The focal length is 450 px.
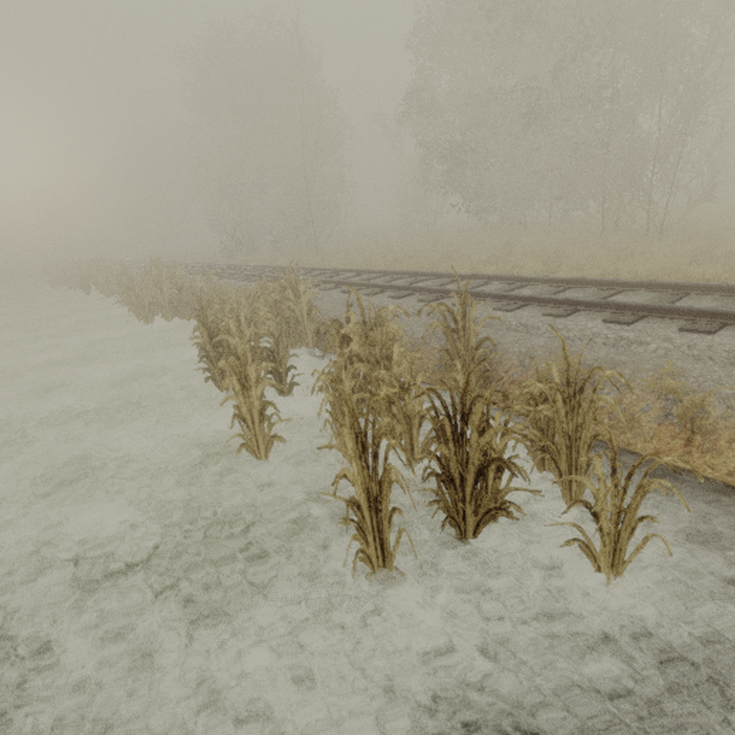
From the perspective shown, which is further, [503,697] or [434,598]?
[434,598]

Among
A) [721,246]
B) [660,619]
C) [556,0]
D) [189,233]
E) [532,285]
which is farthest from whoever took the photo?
[189,233]

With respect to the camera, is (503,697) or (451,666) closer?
(503,697)

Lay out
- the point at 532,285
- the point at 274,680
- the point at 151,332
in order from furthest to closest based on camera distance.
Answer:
the point at 151,332 → the point at 532,285 → the point at 274,680

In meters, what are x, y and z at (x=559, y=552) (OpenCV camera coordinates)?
(1.67, 1.64, 4.08)

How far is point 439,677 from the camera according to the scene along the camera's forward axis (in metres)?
3.12

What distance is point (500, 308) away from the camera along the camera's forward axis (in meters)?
8.62

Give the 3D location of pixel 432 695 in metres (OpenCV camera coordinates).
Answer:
(0.42, 2.19, 3.01)

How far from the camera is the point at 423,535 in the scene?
4465 millimetres

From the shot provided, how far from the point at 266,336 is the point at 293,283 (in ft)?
8.67

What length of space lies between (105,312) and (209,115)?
28.1 meters

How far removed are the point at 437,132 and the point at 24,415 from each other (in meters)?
24.4

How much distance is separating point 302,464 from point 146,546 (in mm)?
2093

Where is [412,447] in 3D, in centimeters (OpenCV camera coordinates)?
(51, 95, 539)

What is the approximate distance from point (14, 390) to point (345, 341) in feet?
30.9

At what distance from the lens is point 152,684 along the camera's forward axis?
3212mm

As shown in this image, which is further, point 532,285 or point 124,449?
point 532,285

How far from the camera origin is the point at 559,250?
14779 mm

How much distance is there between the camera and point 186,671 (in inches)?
130

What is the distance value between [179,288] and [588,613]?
1566 centimetres

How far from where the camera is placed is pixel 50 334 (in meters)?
17.2

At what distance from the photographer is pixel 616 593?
3.64 metres
